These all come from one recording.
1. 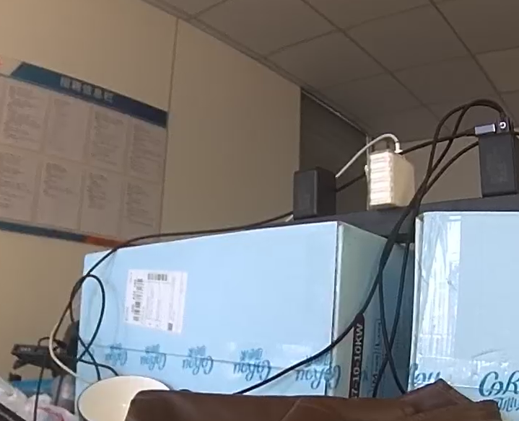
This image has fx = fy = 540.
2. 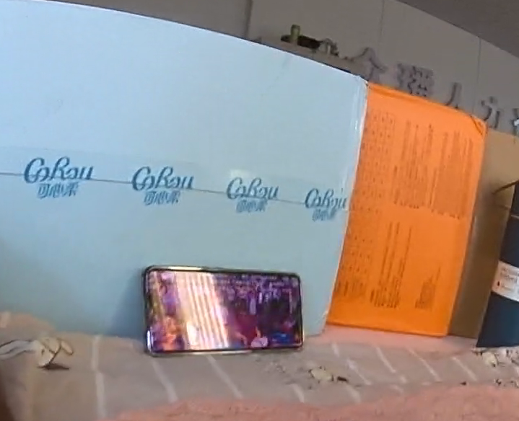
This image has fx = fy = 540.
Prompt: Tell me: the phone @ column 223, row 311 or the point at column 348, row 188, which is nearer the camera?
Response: The phone @ column 223, row 311 is closest.

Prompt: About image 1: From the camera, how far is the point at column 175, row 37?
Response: 2.90 meters, roughly.

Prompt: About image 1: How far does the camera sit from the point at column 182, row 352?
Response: About 0.61 meters from the camera.

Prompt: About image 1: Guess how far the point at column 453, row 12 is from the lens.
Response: 2.68 meters.

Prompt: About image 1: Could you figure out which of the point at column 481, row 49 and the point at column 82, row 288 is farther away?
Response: I'd go with the point at column 481, row 49.

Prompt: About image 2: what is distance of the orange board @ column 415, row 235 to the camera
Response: Maybe 0.63 meters.

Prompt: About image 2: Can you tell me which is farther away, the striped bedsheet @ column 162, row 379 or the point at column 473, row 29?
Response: The farther one is the point at column 473, row 29.

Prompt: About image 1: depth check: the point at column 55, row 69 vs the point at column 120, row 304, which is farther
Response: My answer is the point at column 55, row 69.

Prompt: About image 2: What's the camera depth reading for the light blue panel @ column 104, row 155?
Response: The depth is 0.41 meters.

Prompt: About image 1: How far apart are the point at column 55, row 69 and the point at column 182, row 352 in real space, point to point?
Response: I'd say 2.07 meters.

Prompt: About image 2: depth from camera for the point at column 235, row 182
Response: Roughly 0.47 meters.

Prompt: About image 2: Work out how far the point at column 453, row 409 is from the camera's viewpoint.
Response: It's 0.36 meters away.

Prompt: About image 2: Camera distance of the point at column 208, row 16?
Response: I'd say 3.98 meters.

